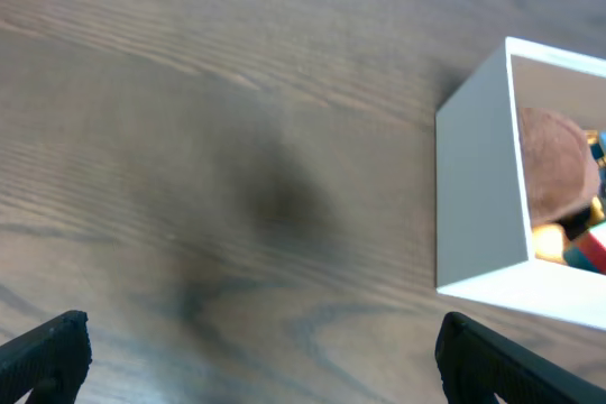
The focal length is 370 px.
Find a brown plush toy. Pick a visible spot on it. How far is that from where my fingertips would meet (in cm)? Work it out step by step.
Where the fingertips would meet: pixel (256, 332), depth ~ 9.5 cm
Brown plush toy: pixel (559, 162), depth ~ 26.7 cm
Ahead = object depth - fingertip depth = 26.7 - 9.5 = 17.2 cm
Right of the fingertips ~ 22.3 cm
Down from the fingertips ~ -6.4 cm
Total distance = sqrt(ahead**2 + right**2 + down**2) = sqrt(17.2**2 + 22.3**2 + (-6.4)**2) = 28.9 cm
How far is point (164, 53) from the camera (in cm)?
36.6
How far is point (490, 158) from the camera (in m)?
0.266
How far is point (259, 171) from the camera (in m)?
0.328
